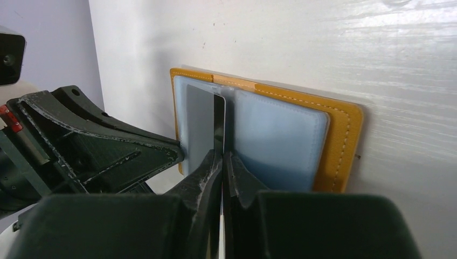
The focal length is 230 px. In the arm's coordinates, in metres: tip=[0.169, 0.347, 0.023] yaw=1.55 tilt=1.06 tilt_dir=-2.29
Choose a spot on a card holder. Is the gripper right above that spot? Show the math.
Card holder: at (296, 172)
Going straight down, the gripper lands at: (222, 157)
Offset right in the picture: about 0.053 m
Offset up in the picture: about 0.009 m (measured parallel to the ground, though from here the point appears below the landing spot)
Picture right, in the arm's axes = (cos(yaw), sin(yaw)) = (cos(1.55), sin(1.55)) = (0.021, 1.000)
Picture up, in the arm's axes = (-sin(yaw), cos(yaw)) = (-1.000, 0.021)
Move = offset right * picture right + offset up * picture up = 0.053 * (0.021, 1.000) + 0.009 * (-1.000, 0.021) = (-0.008, 0.053) m
Target = tip + move = (0.169, 0.347) + (-0.008, 0.053) = (0.161, 0.400) m
Distance to move = sqrt((-0.008)^2 + 0.053^2) = 0.054 m
Lined up (within 0.02 m)? 0.054 >= 0.02, so no
